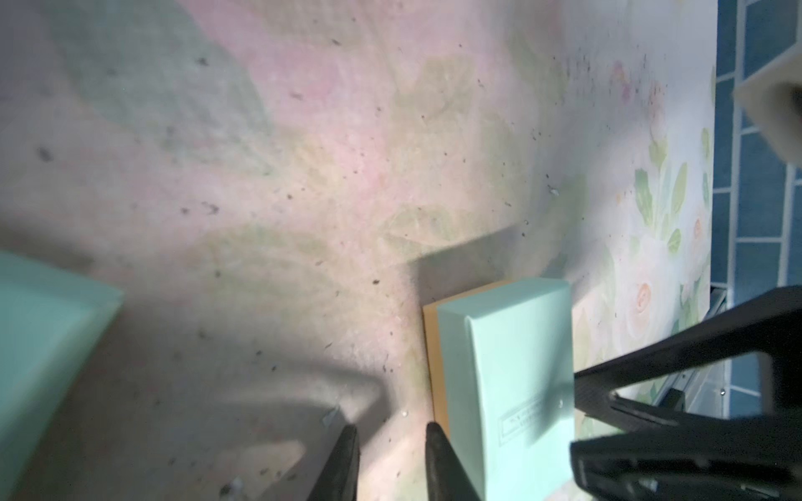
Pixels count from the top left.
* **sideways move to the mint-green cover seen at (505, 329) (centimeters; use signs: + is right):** 3.6
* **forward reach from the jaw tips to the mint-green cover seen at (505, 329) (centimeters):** 0.8
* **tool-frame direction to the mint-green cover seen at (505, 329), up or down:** up
